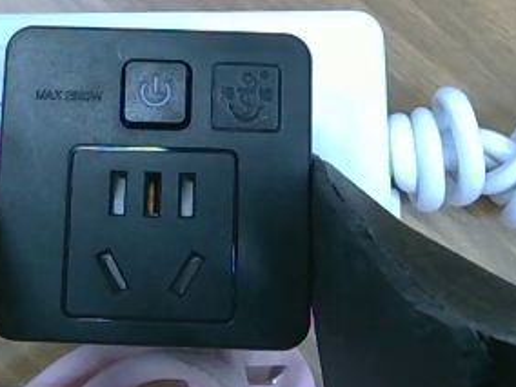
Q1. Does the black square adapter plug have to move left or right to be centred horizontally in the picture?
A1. right

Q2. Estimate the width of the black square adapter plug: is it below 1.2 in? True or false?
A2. false

